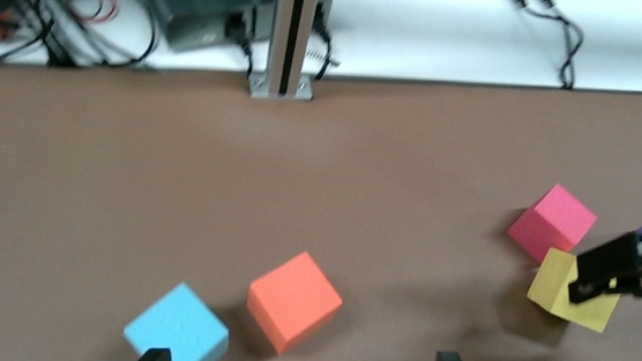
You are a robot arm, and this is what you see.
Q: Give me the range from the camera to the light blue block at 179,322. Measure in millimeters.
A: Approx. 365mm.
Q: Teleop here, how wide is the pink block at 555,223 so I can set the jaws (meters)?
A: Approx. 0.083m.
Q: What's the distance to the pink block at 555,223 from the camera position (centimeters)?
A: Approx. 50.6cm.
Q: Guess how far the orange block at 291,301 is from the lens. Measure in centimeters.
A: Approx. 39.5cm.
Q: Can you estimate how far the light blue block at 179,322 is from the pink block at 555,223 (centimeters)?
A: Approx. 41.1cm.
